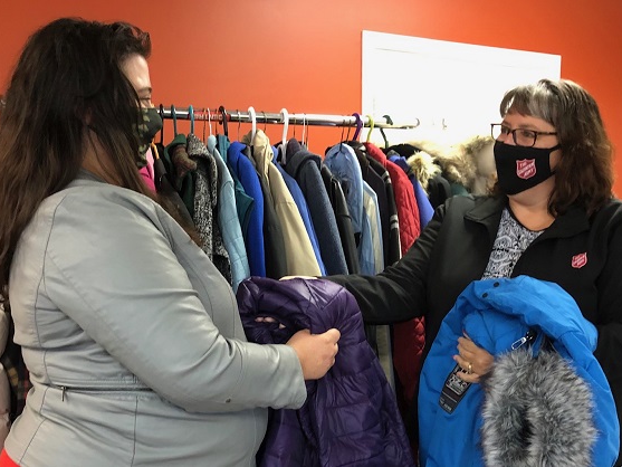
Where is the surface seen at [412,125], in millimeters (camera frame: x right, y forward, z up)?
(370, 2124, 392)

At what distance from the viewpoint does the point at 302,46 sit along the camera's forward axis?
249 centimetres

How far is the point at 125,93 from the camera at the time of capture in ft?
3.27

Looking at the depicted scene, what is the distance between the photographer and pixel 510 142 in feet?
5.18

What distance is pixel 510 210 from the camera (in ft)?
5.31

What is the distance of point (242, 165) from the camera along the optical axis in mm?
1543

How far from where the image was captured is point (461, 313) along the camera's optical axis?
137 cm

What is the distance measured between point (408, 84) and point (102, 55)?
1.98 meters

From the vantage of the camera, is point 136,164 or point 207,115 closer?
point 136,164

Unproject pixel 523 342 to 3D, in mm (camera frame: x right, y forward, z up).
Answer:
(436, 1197, -224)

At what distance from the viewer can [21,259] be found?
962 millimetres

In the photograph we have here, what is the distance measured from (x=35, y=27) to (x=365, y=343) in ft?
5.30

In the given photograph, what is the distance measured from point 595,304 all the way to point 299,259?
2.45 feet

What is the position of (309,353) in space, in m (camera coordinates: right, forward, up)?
(0.00, 1.15, -0.24)

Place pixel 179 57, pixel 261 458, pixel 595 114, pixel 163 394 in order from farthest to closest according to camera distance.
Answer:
pixel 179 57 > pixel 595 114 > pixel 261 458 > pixel 163 394

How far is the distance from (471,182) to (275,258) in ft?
2.86

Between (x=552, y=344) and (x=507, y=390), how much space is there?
0.13 metres

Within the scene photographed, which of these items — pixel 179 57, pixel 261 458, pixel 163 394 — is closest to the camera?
pixel 163 394

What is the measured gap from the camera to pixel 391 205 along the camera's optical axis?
178 centimetres

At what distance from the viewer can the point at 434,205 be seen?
2.01m

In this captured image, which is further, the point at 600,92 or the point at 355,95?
the point at 600,92

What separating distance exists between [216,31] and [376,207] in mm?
1080

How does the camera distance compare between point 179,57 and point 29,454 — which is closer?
point 29,454
